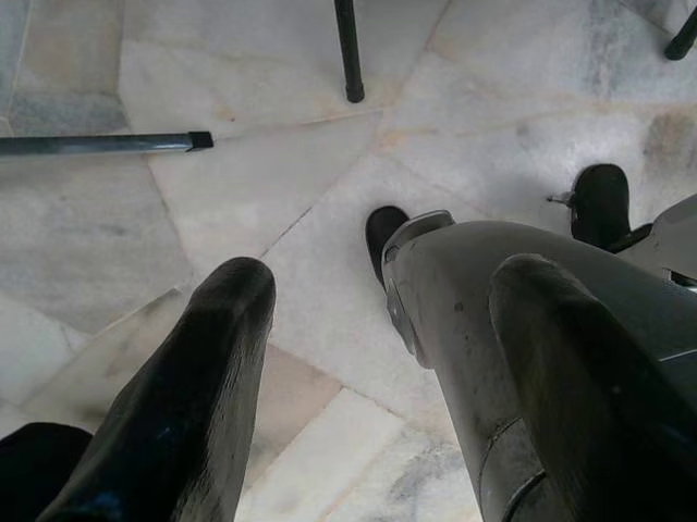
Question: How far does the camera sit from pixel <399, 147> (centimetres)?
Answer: 57.5 cm

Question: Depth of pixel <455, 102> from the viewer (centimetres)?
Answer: 56.6 cm

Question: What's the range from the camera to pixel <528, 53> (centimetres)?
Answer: 55.6 cm

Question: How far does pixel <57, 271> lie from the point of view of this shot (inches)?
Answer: 23.8 in

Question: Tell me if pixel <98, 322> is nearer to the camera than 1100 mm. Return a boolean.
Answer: True

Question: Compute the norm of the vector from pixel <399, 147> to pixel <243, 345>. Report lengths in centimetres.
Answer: 53.6 cm

